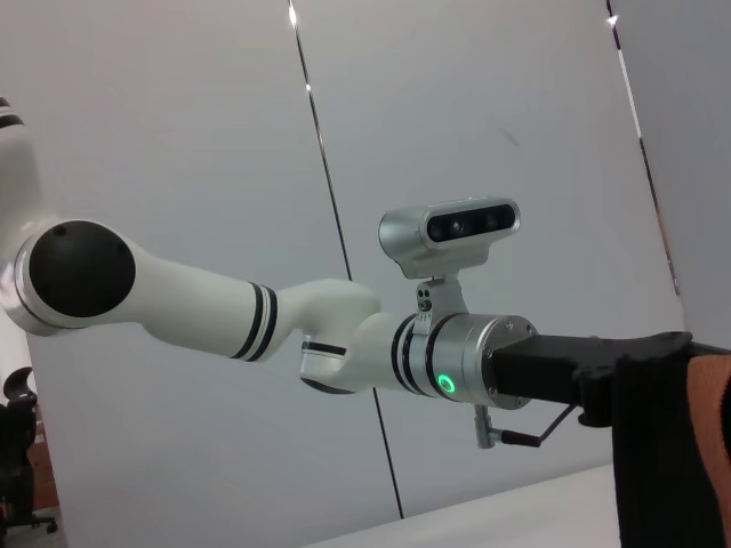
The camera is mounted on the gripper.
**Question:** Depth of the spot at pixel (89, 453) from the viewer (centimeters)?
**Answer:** about 80.8 centimetres

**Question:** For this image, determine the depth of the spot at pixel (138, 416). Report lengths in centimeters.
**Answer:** about 81.7 centimetres

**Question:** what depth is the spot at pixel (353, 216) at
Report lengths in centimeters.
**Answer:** about 86.4 centimetres

